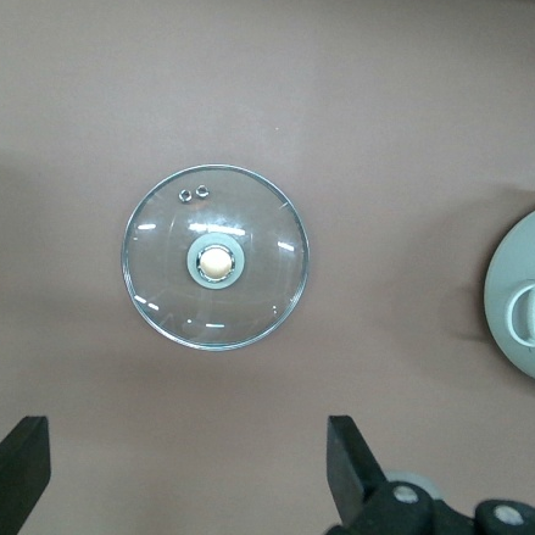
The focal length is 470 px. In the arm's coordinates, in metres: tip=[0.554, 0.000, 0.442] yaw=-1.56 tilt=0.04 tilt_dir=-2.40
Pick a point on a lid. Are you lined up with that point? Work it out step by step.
Lid: pixel (213, 241)
Going straight down, the gripper lands at: (202, 257)
Error right in the picture ≈ 0.014 m
Error up in the picture ≈ 0.018 m
Picture right, in the arm's axes = (cos(yaw), sin(yaw)) = (cos(-1.56), sin(-1.56)) = (0.011, -1.000)
Picture up, in the arm's axes = (-sin(yaw), cos(yaw)) = (1.000, 0.011)
Move = error right × picture right + error up × picture up = 0.014 × (0.011, -1.000) + 0.018 × (1.000, 0.011) = (0.018, -0.014) m
Goal = tip + move = (0.554, 0.000) + (0.018, -0.014) = (0.572, -0.014) m
Length of the move = √(0.018² + (-0.014)²) = 0.023 m
Lined up (within 0.02 m)? 0.023 ≥ 0.02, so no
